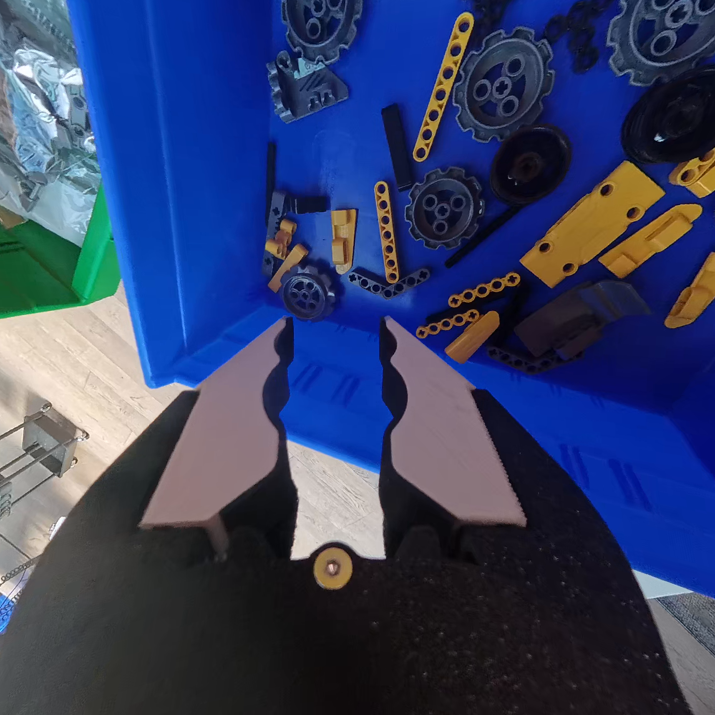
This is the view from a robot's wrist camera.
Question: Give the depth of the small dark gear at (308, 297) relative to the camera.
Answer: It's roughly 22.0 centimeters from the lens.

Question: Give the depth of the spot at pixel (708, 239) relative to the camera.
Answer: It's roughly 16.2 centimeters from the lens.

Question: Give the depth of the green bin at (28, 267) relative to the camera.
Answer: It's roughly 21.5 centimeters from the lens.

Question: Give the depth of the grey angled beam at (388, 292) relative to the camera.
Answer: It's roughly 21.2 centimeters from the lens.

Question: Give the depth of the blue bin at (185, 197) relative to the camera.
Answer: It's roughly 15.2 centimeters from the lens.

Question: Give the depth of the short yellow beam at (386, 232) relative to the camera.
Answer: It's roughly 19.5 centimeters from the lens.

